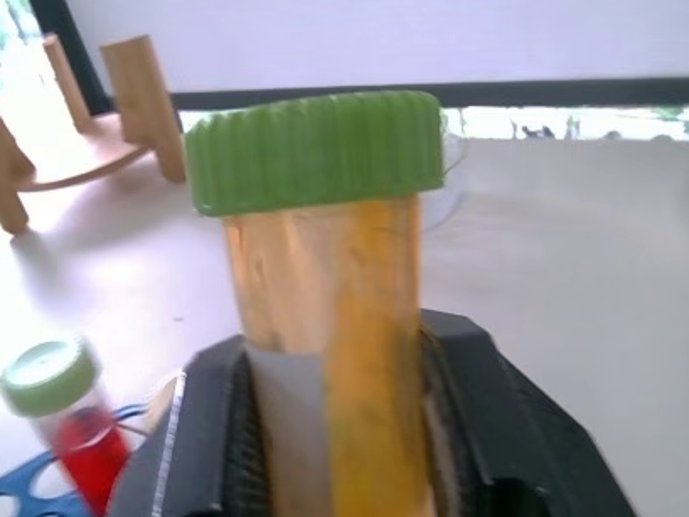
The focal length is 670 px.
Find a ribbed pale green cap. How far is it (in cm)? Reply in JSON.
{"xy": [337, 149], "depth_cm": 7.3}
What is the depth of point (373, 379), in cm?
8.4
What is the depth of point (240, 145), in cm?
7.5
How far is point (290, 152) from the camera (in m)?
0.073
